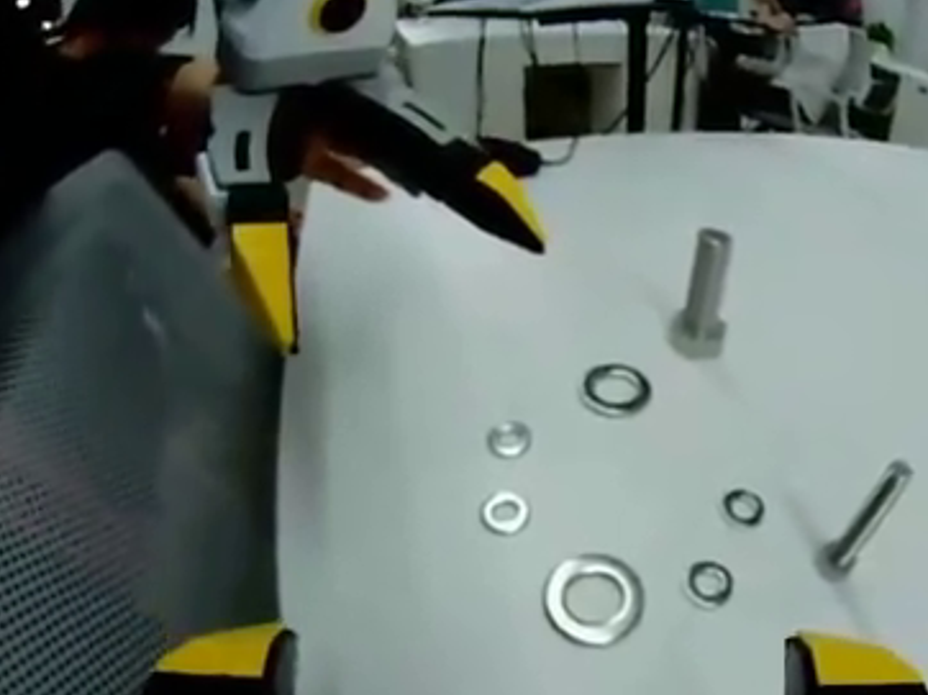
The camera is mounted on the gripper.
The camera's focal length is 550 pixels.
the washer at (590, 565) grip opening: 3.6 cm.
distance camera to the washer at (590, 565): 20.0 cm.
